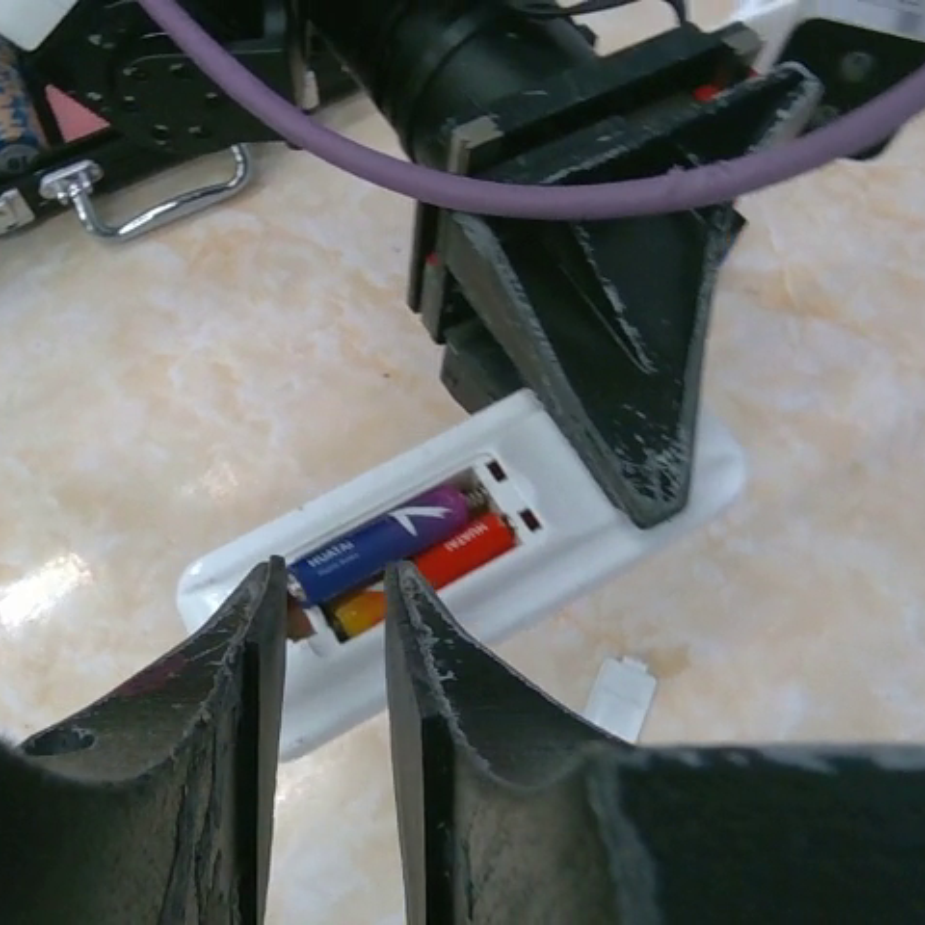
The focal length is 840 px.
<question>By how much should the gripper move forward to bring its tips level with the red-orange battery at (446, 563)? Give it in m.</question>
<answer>0.019 m ahead.</answer>
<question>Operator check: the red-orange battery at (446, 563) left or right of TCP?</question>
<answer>Right.</answer>
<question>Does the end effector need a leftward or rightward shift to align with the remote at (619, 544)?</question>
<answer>Right, judging by the image.</answer>
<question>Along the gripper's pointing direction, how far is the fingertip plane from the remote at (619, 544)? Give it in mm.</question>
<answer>About 25 mm along the axis.</answer>
